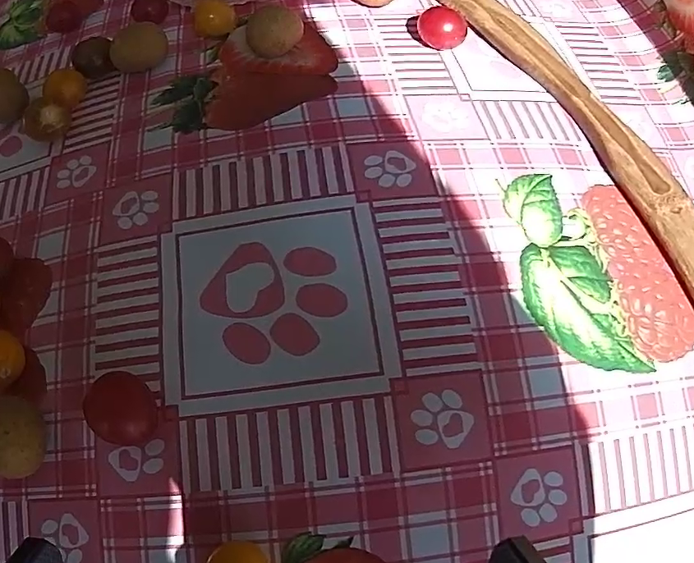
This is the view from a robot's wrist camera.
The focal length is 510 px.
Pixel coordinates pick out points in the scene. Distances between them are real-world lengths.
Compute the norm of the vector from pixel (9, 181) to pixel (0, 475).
Taking depth into account, pixel (9, 181) and pixel (0, 475) are 13.7 cm apart.

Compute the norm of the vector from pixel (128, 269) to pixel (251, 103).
Taking depth into account, pixel (128, 269) and pixel (251, 103) are 8.8 cm apart.

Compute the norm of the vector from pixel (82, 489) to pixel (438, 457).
Taking depth into account, pixel (82, 489) and pixel (438, 457) are 11.4 cm apart.

